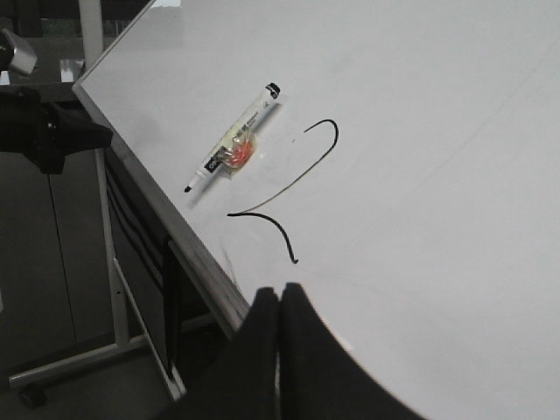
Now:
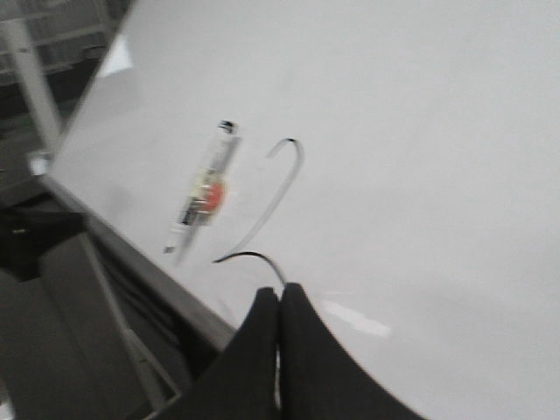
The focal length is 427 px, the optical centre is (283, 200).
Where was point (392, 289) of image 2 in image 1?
[392, 284]
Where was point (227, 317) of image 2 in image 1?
[227, 269]
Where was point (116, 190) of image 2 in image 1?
[145, 120]
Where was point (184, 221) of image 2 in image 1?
[206, 167]
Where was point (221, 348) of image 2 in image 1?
[215, 294]
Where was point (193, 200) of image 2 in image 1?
[221, 150]
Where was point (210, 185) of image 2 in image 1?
[240, 141]
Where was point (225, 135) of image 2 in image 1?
[270, 97]
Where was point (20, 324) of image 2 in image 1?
[13, 221]
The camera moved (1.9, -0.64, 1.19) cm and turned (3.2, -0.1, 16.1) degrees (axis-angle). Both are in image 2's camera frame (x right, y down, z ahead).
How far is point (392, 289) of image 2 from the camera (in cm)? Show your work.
In image 1: (392, 284)
Lens distortion: small
Corrected for the turn = (392, 284) rotated by (-3.2, 0.1, -16.1) degrees = (417, 275)
Disparity in x = 417 - 392 = 25 px
Pixels from centre = 417 - 283 = 134 px
Depth = (focal length * move right - pixels from centre * move ahead) / disparity = (427 * 1.9 - 134 * 1.19) / 25 = (811.3 - 159.46) / 25 = 651.84 / 25 = 26.1 cm
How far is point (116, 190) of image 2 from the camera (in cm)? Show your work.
In image 1: (145, 120)
Lens distortion: small
Corrected for the turn = (145, 120) rotated by (-3.2, 0.1, -16.1) degrees = (133, 185)
Disparity in x = 133 - 116 = 17 px
Pixels from centre = 133 - 283 = -150 px
Depth = (focal length * move right - pixels from centre * move ahead) / disparity = (427 * 1.9 - (-150) * 1.19) / 17 = (811.3 - (-178.5)) / 17 = 989.8 / 17 = 58.2 cm
